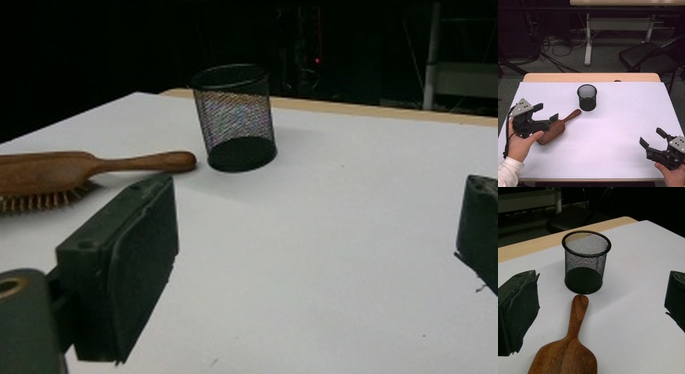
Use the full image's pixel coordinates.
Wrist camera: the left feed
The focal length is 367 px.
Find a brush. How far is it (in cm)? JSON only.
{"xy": [22, 176], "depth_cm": 35.6}
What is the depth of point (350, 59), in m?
2.023
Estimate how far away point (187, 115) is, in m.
0.578
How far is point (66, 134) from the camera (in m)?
0.561
